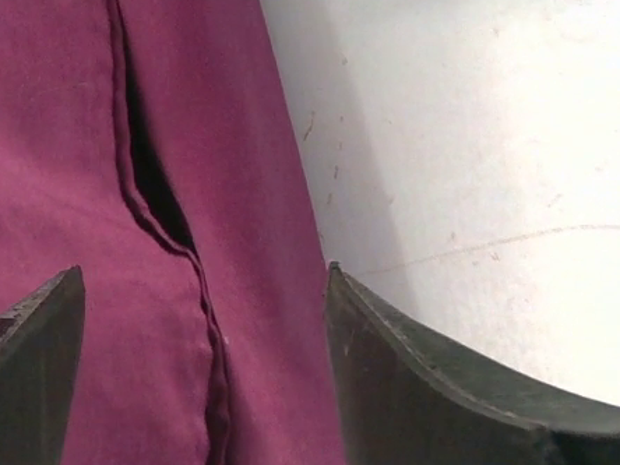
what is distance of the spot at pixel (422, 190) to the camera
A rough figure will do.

Estimated at 0.22 metres.

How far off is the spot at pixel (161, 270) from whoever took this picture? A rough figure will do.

Close to 0.19 metres.

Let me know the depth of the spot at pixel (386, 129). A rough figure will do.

That's 0.22 metres.

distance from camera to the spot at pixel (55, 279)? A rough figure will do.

Roughly 0.12 metres.

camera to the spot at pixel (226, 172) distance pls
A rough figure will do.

0.17 metres or so.

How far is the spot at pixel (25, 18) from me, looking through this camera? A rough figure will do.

Looks like 0.17 metres.

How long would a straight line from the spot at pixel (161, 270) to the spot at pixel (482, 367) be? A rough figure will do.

I get 0.12 metres.

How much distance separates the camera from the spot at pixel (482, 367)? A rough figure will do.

Roughly 0.09 metres.

